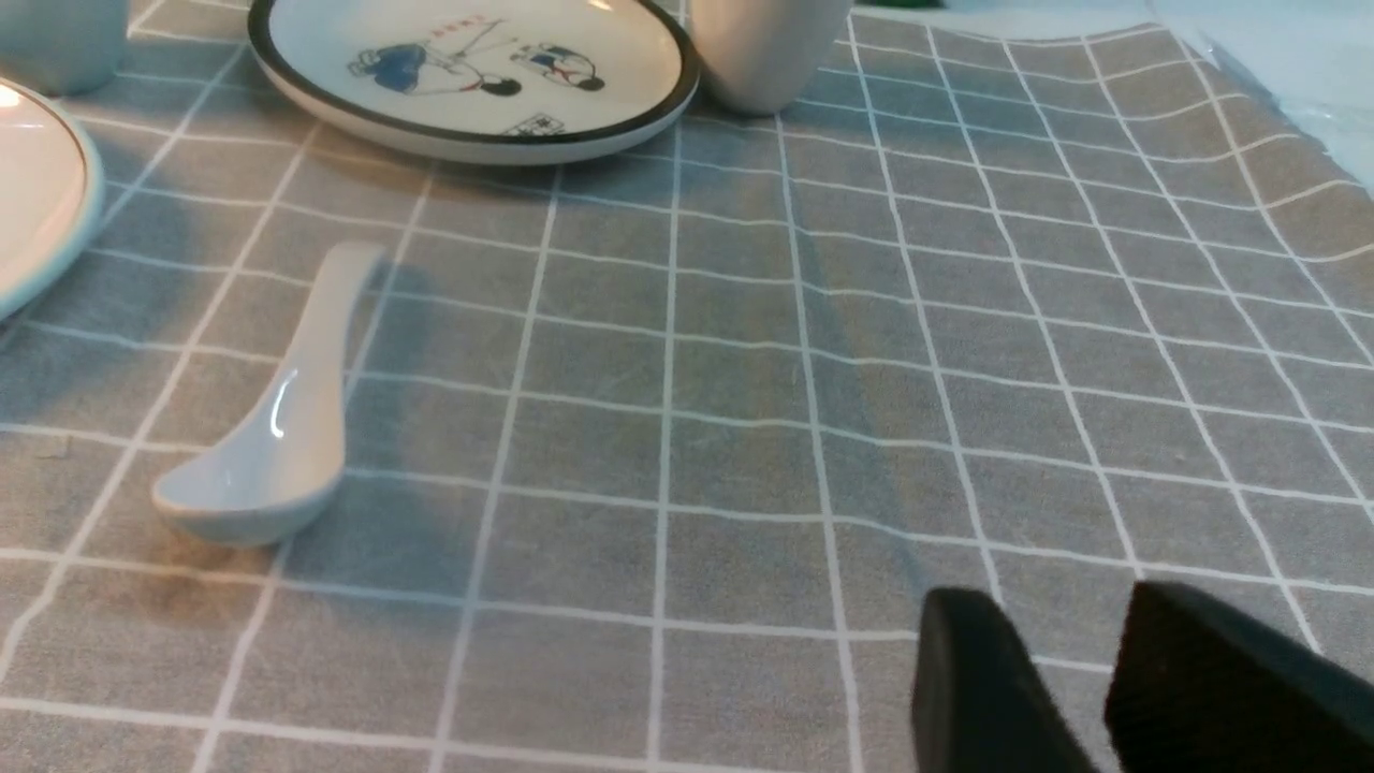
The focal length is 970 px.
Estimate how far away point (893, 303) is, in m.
0.39
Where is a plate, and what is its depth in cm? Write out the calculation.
Position in the image: (479, 82)
Edge pixels: (273, 82), (698, 82)
Size in pixels = 698 - 273 = 425 px
Real size ≈ 17.7 cm
Distance = focal length × real size / size in pixels = 970 × 17.7 / 425 = 40.4 cm
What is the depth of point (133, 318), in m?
0.30
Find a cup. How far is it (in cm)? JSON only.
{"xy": [64, 35], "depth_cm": 39.0}
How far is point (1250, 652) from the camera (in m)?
0.09
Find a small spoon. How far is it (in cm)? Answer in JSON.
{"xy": [245, 495], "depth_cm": 23.5}
